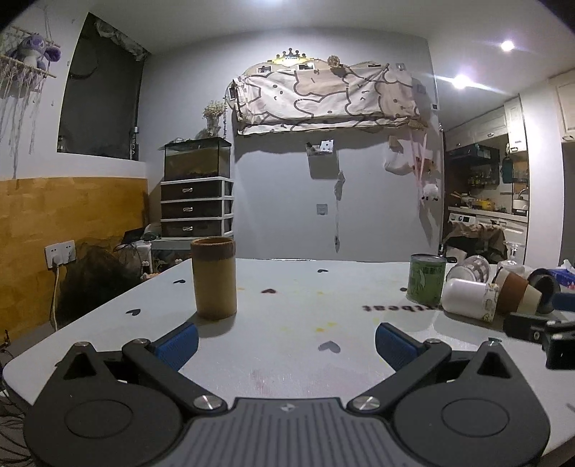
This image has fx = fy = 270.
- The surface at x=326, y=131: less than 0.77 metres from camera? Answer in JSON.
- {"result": false}
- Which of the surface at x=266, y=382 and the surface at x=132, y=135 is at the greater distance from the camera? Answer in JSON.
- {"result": "surface at x=132, y=135"}
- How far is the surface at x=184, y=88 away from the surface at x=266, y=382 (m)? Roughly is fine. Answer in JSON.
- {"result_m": 1.6}
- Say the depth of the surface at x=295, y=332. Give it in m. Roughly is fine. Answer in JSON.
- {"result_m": 0.4}
